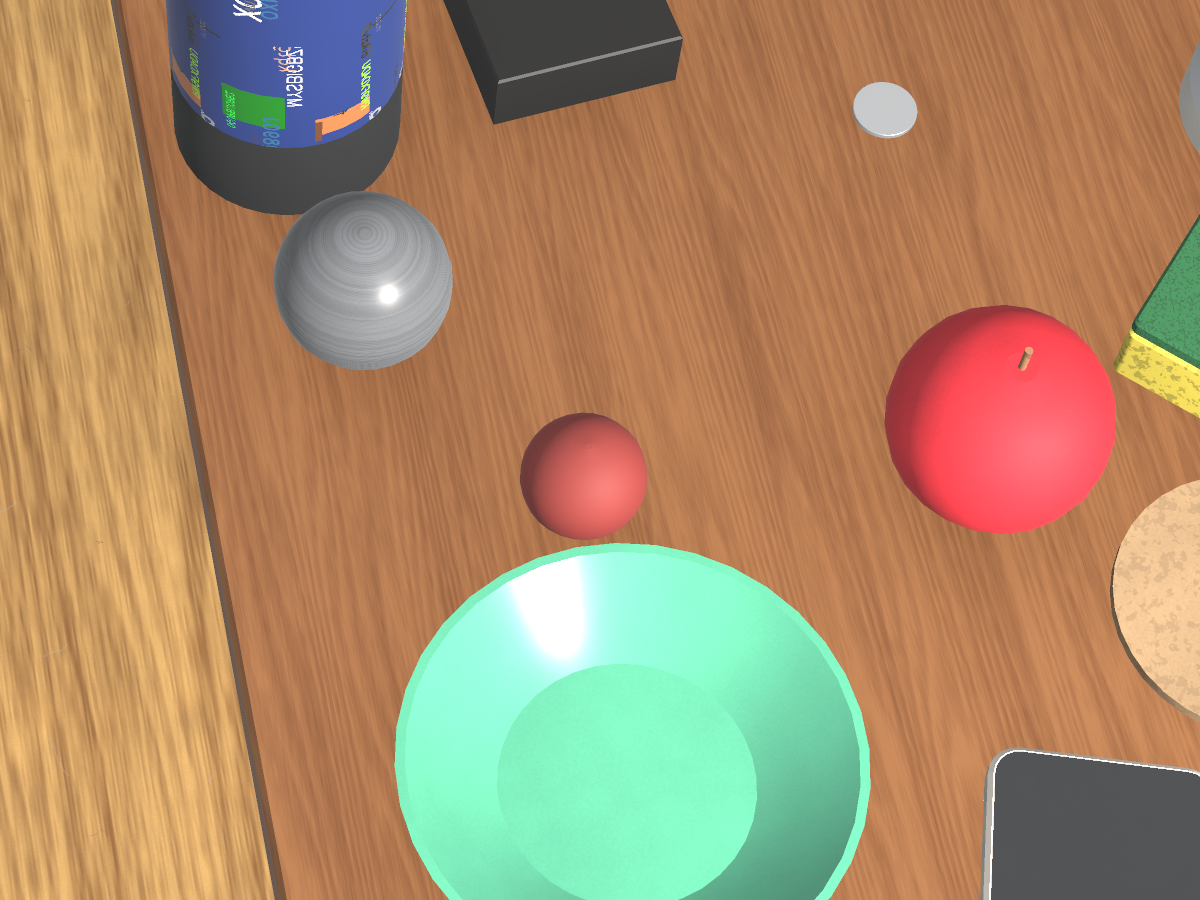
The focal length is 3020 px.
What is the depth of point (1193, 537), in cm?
96.9
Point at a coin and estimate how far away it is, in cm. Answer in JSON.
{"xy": [884, 110], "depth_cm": 103.9}
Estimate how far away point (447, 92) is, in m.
1.029
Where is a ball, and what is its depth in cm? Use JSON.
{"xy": [583, 476], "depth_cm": 92.2}
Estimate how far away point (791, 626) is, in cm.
92.0
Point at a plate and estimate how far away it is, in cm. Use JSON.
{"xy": [631, 737], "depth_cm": 91.9}
